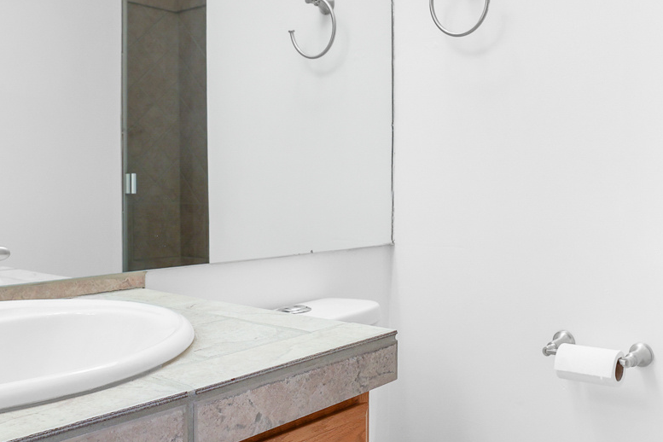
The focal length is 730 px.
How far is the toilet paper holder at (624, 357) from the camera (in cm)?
141.2
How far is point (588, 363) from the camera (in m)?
1.406
